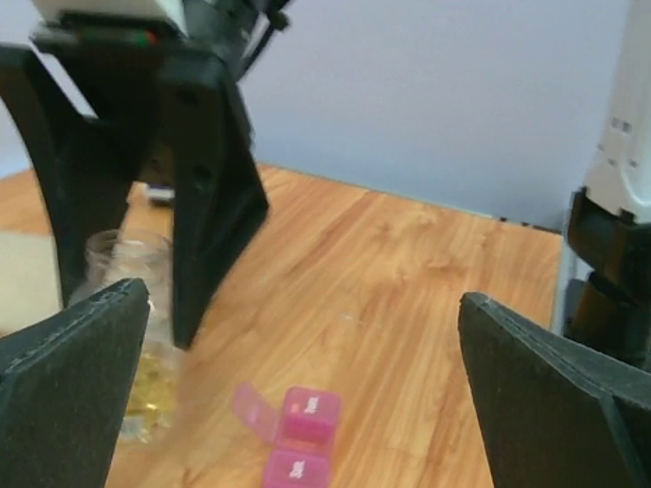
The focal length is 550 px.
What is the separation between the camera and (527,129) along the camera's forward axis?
0.75 m

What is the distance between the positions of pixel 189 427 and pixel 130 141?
23.2cm

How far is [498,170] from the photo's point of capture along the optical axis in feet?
2.59

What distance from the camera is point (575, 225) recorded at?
1.516 feet

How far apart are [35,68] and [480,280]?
493 millimetres

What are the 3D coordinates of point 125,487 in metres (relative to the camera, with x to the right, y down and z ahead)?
(-0.128, 0.156, 0.344)

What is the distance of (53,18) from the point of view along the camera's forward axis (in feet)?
0.64

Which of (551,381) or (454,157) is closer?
(551,381)

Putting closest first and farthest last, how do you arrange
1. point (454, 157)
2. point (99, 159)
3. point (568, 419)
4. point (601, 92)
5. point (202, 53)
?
point (568, 419) → point (202, 53) → point (99, 159) → point (601, 92) → point (454, 157)

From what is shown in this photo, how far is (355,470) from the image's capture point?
371 millimetres

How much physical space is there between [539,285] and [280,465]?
36.9 cm

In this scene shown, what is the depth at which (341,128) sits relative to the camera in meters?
0.86

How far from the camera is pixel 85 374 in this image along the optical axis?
0.357ft

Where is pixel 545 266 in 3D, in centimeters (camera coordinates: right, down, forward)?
(25.2, 2.5, 63.3)

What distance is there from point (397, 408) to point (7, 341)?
0.36 metres

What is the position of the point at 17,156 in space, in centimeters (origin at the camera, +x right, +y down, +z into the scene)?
(-44.9, -12.7, 76.5)

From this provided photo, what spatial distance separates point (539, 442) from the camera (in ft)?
0.33

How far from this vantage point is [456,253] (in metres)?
0.64

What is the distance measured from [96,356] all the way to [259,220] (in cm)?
15.6

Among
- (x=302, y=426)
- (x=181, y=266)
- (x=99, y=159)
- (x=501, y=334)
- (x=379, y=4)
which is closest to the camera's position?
(x=501, y=334)

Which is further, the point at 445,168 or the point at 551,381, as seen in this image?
the point at 445,168

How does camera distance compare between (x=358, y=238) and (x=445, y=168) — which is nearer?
(x=358, y=238)

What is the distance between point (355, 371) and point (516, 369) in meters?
0.35
